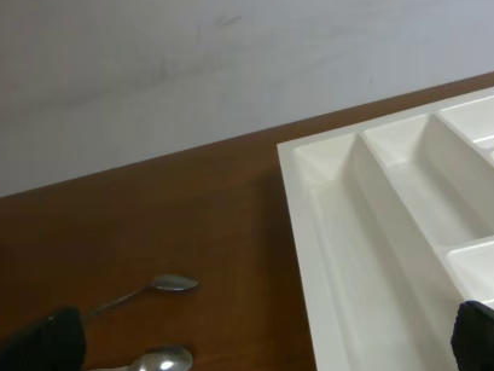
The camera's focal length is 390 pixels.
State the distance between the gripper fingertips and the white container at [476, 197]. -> Looks like 12.4 inches.
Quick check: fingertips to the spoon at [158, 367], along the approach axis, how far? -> Looks like 4.8 inches.
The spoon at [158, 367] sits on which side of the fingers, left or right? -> Left.
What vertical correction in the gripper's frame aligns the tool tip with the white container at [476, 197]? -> Go 3.6 inches down.
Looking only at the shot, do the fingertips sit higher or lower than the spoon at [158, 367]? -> The fingertips are higher in the shot.
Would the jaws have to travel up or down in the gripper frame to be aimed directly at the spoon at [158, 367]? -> The gripper should go down.
